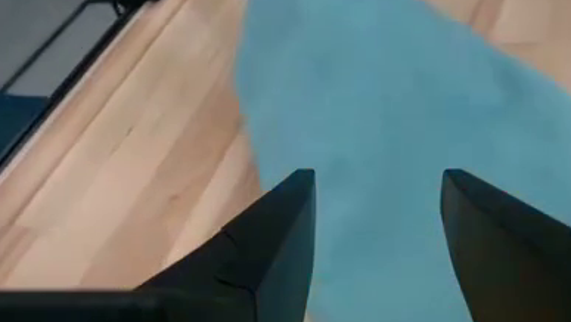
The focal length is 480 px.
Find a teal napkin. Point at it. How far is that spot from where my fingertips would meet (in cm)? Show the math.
Where the fingertips would meet: pixel (378, 187), depth: about 10.9 cm
Teal napkin: pixel (384, 99), depth: about 25.7 cm
Forward = object depth - fingertip depth = 25.7 - 10.9 = 14.8 cm
Right of the fingertips: about 1.8 cm
Down from the fingertips: about -2.2 cm
Straight-line distance = sqrt(forward^2 + right^2 + down^2) = sqrt(14.8^2 + 1.8^2 + (-2.2)^2) = 15.1 cm
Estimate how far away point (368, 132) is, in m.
0.250
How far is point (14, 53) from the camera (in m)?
2.246
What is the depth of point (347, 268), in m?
0.210
